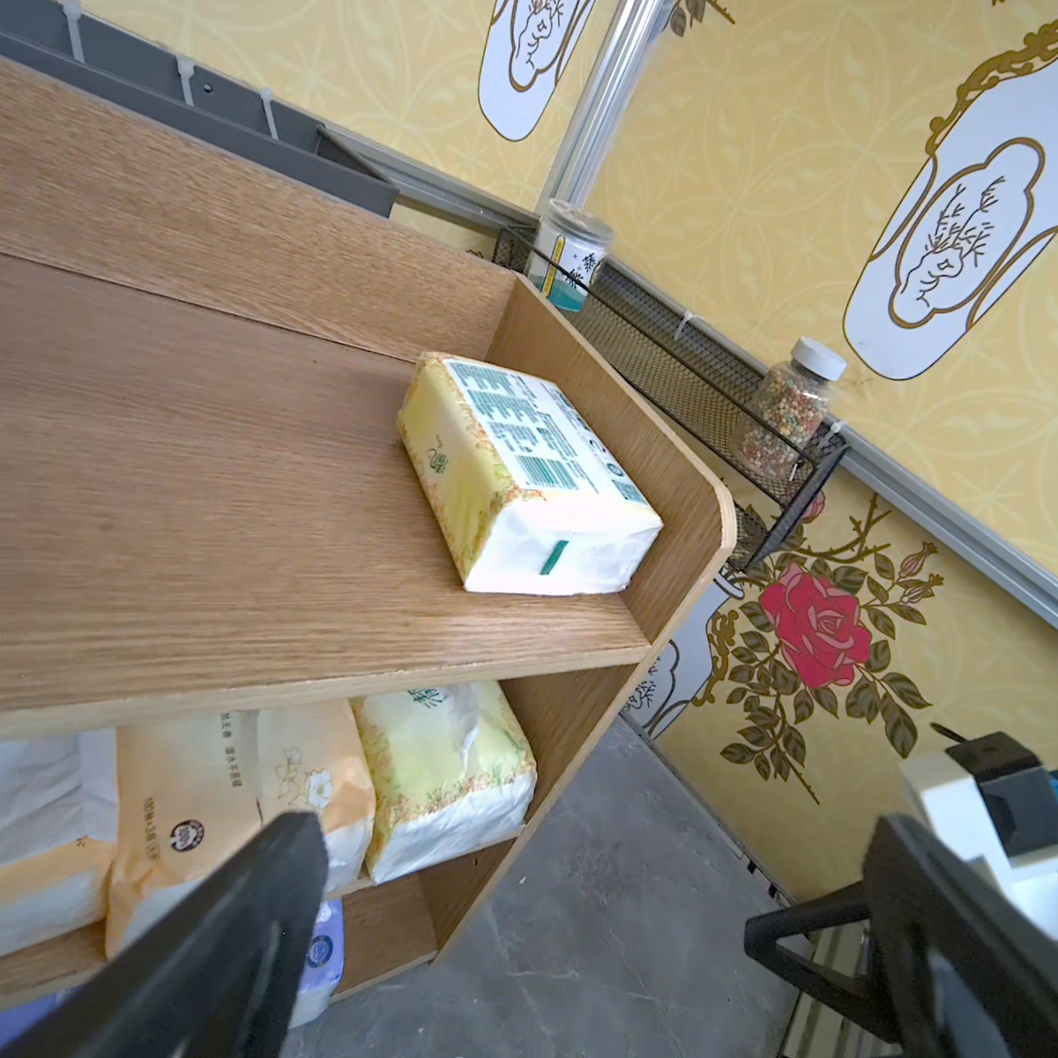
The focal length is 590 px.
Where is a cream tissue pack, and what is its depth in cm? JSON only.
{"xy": [548, 523], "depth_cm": 24.6}
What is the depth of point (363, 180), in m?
0.414
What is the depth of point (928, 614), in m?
0.592
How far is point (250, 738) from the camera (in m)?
0.266
